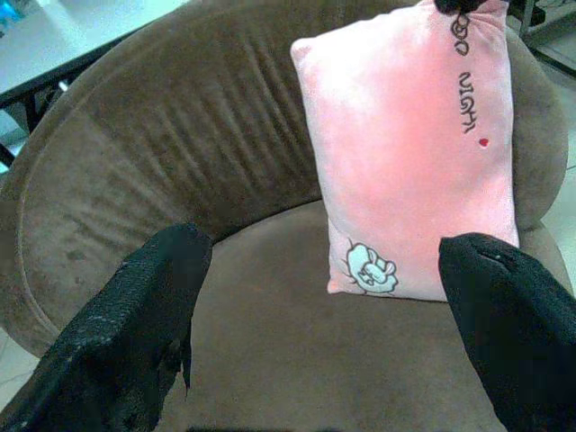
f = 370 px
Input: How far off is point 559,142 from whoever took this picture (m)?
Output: 0.448 m
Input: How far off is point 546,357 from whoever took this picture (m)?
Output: 0.063 m
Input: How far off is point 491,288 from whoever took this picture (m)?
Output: 0.077 m
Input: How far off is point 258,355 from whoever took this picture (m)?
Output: 0.540 m
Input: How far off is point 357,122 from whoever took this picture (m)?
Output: 0.438 m
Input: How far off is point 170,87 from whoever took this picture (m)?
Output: 0.603 m
